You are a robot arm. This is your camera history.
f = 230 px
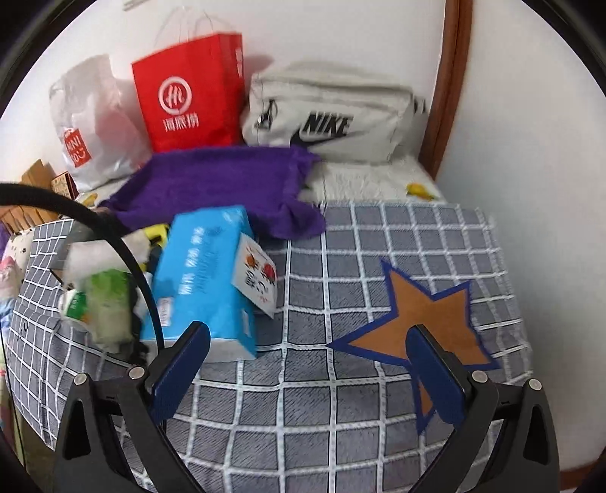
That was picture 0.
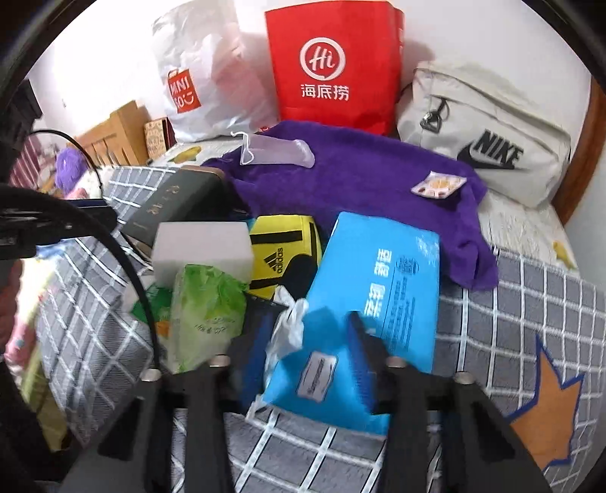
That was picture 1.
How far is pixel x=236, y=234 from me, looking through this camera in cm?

Roughly 18.5 centimeters.

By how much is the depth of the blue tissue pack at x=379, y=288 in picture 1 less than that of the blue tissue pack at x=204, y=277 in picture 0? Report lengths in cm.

4.6 centimeters.

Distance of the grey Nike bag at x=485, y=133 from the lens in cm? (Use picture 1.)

Roughly 23.7 centimeters.

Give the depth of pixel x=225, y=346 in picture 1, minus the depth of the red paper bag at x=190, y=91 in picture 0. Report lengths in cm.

-19.5 centimeters.

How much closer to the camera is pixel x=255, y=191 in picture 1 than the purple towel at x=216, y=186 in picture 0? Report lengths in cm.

12.0 centimeters.

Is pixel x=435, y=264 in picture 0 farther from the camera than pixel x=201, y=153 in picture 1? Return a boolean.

False

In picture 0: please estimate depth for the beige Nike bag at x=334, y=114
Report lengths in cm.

Roughly 36.5 centimeters.

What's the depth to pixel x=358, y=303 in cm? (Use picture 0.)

Roughly 23.8 centimeters.

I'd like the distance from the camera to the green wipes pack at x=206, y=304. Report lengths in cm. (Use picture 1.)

Roughly 13.8 centimeters.

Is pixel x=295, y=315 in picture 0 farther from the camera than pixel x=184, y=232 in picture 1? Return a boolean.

True

